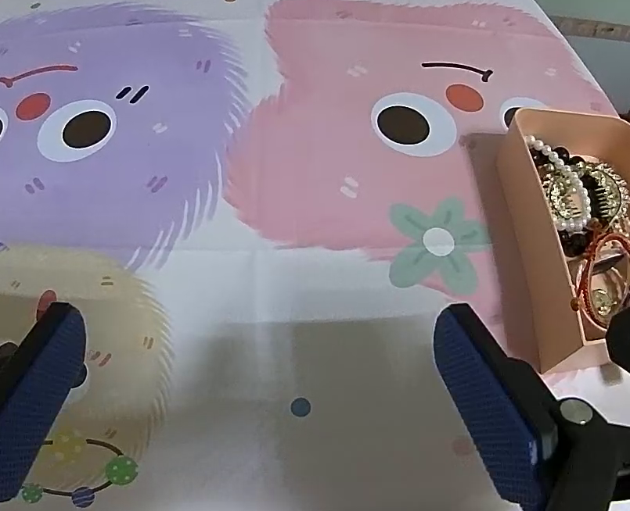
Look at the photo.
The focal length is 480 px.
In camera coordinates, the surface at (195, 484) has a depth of 8.8 in.
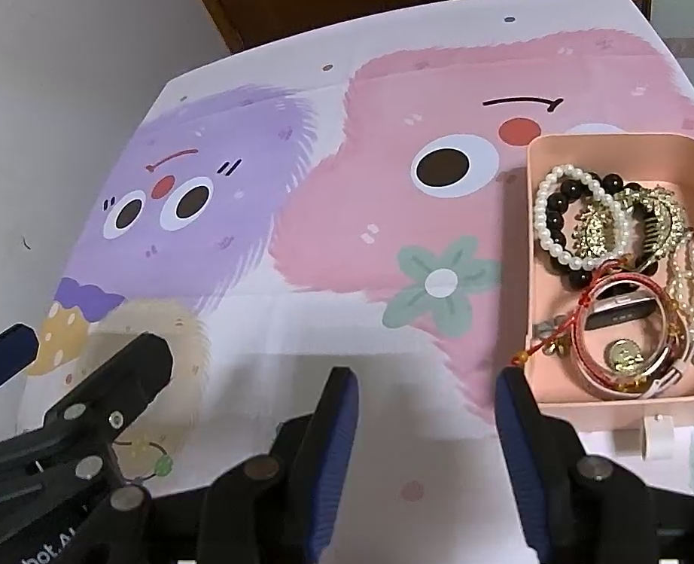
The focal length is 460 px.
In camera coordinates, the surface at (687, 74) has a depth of 30.6 in.
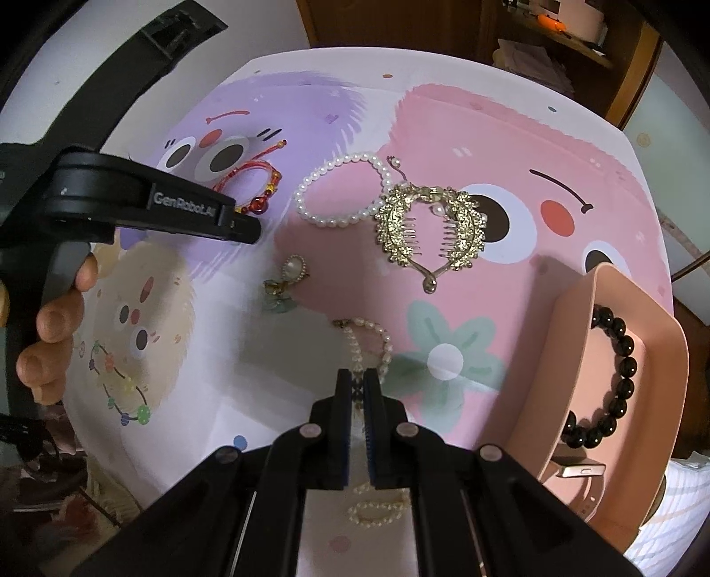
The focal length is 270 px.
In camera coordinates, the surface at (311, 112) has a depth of 9.0 in.
